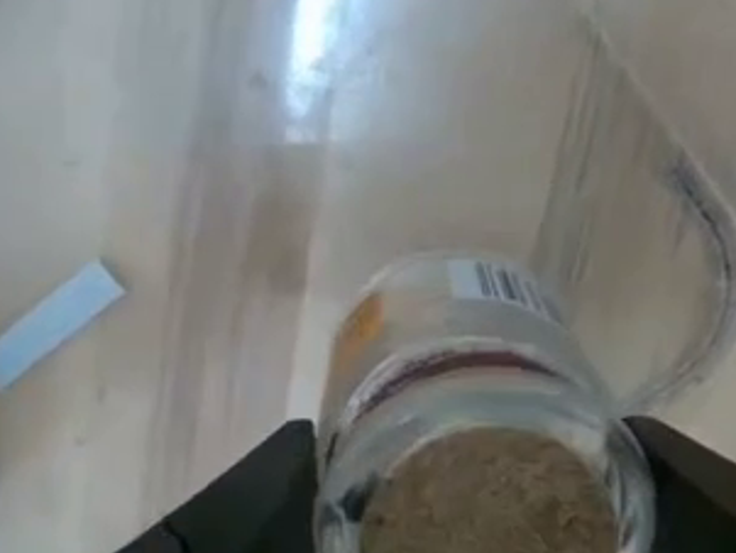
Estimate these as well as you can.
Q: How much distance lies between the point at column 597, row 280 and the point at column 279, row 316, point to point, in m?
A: The direct distance between the point at column 597, row 280 and the point at column 279, row 316 works out to 0.066 m.
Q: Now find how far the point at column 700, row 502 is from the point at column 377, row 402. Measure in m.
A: As the crow flies, the point at column 377, row 402 to the point at column 700, row 502 is 0.035 m.
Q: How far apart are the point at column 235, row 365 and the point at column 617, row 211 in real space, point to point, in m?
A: In the real scene, the point at column 235, row 365 and the point at column 617, row 211 are separated by 0.086 m, point to point.
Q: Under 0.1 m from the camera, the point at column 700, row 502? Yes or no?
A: Yes
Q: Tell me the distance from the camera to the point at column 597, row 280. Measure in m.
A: The depth of the point at column 597, row 280 is 0.157 m.
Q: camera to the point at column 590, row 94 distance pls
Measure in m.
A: The range from the camera to the point at column 590, row 94 is 0.148 m.
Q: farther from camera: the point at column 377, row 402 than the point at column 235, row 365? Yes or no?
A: No
